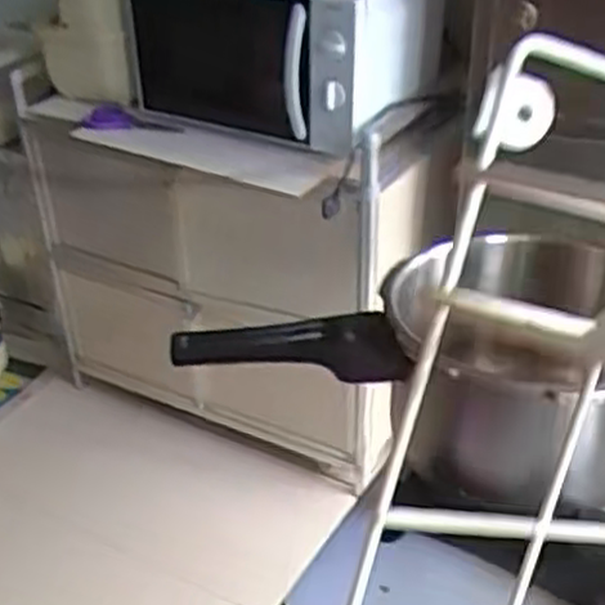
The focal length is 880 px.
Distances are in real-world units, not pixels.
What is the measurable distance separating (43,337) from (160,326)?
1.866 ft

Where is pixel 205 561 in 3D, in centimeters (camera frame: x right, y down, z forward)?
(-18.7, 50.1, 165.9)

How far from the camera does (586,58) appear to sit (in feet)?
0.858

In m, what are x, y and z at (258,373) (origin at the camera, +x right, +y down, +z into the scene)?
(-0.088, 0.143, 1.749)

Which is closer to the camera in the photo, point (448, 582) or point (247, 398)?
point (448, 582)

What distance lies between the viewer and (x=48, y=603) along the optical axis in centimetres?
174.9

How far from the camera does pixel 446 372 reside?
0.573 metres

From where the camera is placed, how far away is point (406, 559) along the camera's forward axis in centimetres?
59.9

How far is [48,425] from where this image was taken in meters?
2.086

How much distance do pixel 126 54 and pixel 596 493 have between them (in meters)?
1.339

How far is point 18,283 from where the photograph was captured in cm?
224.8

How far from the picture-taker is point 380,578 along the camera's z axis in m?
0.590

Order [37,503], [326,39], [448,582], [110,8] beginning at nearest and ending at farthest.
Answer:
1. [448,582]
2. [326,39]
3. [110,8]
4. [37,503]

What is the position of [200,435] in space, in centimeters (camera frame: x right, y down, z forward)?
(-23.2, 30.2, 197.3)

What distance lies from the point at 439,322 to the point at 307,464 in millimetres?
1602

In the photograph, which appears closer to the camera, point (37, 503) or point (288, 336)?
point (288, 336)

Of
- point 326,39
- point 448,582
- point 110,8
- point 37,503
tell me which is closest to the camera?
point 448,582

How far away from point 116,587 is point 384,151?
3.243ft

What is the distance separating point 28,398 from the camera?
213.5 centimetres

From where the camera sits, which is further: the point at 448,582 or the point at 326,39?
the point at 326,39

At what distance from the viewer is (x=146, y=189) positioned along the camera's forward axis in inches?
66.06

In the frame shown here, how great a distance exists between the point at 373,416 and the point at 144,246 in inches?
22.52

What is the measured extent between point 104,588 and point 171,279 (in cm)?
63.7
